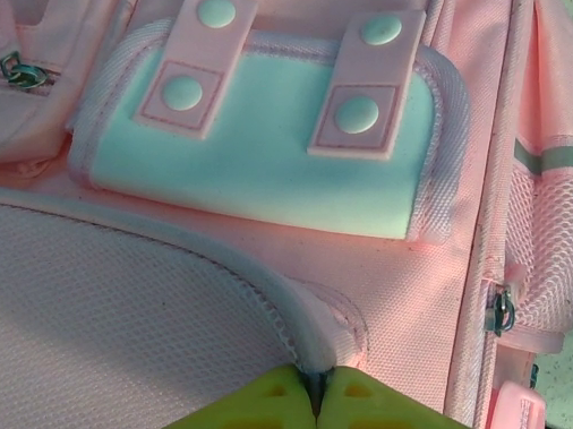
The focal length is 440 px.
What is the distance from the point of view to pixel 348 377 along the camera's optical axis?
0.083 meters

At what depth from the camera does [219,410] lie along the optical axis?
71 millimetres

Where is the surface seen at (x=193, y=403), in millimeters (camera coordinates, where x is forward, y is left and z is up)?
(98, 21, -43)

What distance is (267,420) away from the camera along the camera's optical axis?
0.226ft

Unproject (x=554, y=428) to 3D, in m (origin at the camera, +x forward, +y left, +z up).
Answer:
(0.194, -0.125, -0.100)

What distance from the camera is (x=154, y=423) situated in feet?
0.324

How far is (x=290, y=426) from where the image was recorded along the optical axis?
66 mm

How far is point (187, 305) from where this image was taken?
105 millimetres

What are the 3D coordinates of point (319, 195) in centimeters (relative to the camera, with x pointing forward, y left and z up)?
(13.3, -1.0, 0.6)

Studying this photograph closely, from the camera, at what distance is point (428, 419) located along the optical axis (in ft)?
0.217

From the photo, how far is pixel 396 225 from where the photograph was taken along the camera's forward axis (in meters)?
0.127

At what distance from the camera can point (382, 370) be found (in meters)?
0.115
